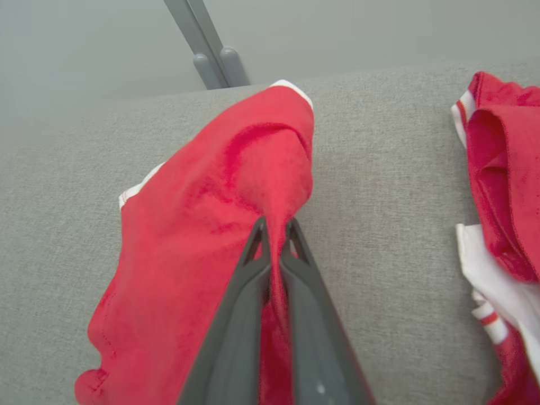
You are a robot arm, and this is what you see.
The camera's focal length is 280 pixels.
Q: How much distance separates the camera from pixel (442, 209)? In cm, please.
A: approximately 17.8 cm
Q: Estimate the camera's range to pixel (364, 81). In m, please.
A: approximately 0.263 m
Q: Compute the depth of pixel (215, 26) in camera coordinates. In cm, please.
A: approximately 55.3 cm
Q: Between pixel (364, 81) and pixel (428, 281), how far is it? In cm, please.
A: approximately 19.0 cm
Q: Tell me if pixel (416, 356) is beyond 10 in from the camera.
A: no
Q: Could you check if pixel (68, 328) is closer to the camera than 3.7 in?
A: no
